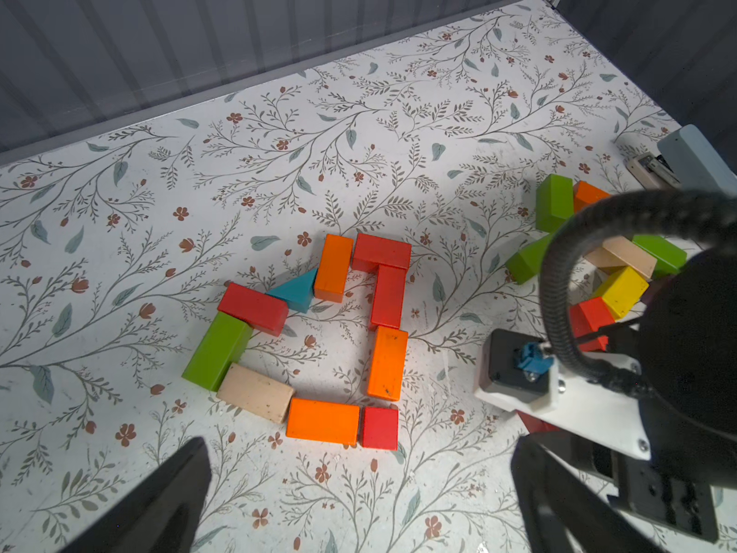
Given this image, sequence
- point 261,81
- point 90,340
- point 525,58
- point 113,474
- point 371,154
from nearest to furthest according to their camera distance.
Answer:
1. point 113,474
2. point 90,340
3. point 371,154
4. point 261,81
5. point 525,58

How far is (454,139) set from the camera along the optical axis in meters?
0.435

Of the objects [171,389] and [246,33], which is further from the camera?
[246,33]

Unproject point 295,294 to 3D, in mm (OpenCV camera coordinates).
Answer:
(-71, 17, 298)

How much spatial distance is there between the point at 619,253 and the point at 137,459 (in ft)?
1.722

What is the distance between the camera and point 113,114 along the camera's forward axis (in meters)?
0.404

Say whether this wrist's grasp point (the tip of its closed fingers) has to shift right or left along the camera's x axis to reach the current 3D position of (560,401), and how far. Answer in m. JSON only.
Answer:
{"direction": "right", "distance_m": 0.109}

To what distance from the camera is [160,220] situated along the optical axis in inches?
13.35

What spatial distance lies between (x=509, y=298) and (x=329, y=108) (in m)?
0.331

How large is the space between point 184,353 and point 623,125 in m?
0.662

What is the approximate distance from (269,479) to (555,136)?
54.0cm

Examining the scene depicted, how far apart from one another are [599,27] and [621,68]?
0.276 ft

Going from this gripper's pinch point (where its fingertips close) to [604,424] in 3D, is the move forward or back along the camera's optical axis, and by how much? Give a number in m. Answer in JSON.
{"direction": "forward", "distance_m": 0.079}

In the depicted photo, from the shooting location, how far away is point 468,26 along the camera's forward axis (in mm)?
535

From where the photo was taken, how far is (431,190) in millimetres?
398

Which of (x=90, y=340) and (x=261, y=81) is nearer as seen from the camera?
(x=90, y=340)

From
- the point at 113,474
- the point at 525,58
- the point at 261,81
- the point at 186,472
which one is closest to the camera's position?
the point at 186,472

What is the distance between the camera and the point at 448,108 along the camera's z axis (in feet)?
1.499

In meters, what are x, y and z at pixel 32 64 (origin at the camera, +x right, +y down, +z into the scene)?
(-0.367, -0.217, 0.325)

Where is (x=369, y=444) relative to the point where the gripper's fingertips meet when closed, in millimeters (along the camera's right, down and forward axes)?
(3, 80, 162)

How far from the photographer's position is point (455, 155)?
0.425m

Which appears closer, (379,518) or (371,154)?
(379,518)

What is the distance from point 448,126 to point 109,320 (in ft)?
1.517

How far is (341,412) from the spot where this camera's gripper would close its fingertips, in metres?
0.179

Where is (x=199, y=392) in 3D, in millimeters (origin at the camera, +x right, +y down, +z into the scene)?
(-157, 101, 282)

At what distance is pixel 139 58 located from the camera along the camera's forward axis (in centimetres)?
37.3

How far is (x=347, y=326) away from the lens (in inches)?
12.62
